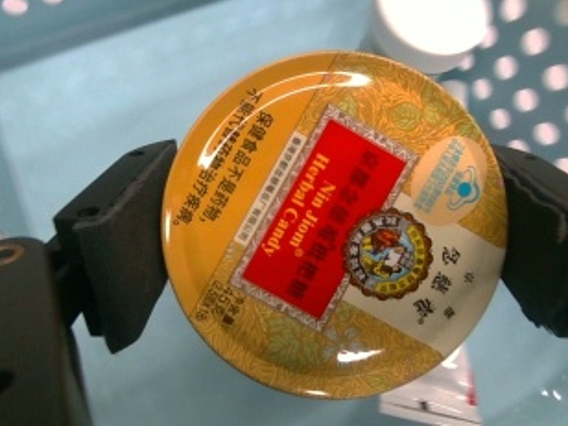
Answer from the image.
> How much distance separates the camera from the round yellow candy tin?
Estimated at 2.9 inches.
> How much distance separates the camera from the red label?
I'd estimate 2.9 inches.
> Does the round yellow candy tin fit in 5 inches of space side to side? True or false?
true
